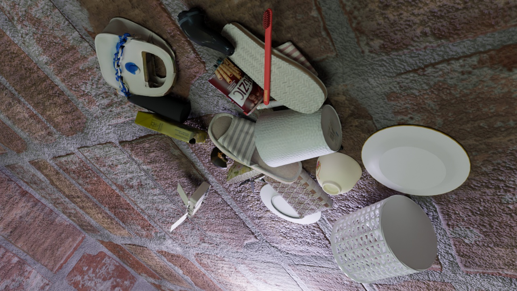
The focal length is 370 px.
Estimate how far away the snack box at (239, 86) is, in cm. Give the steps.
Edge pixels: (214, 64), (259, 104)
True size across the line of sight ~ 13.4 cm
Size in pixels = sqrt((259 - 214)**2 + (104 - 64)**2) = 60 px
Distance from the camera = focal length * true size / size in pixels = 370 * 13.4 / 60 = 82.6 cm
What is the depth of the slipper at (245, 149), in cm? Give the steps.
Edge pixels: (212, 119), (298, 177)
True size across the line of sight ~ 27.0 cm
Size in pixels = sqrt((298 - 212)**2 + (177 - 119)**2) = 104 px
Distance from the camera = focal length * true size / size in pixels = 370 * 27.0 / 104 = 96.1 cm
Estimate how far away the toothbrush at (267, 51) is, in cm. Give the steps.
Edge pixels: (268, 8), (267, 105)
True size across the line of sight ~ 19.3 cm
Size in pixels = sqrt((268 - 267)**2 + (105 - 8)**2) = 97 px
Distance from the camera = focal length * true size / size in pixels = 370 * 19.3 / 97 = 73.6 cm
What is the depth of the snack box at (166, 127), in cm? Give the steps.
Edge pixels: (136, 115), (205, 140)
True size across the line of sight ~ 21.1 cm
Size in pixels = sqrt((205 - 136)**2 + (140 - 115)**2) = 73 px
Distance from the camera = focal length * true size / size in pixels = 370 * 21.1 / 73 = 106.9 cm
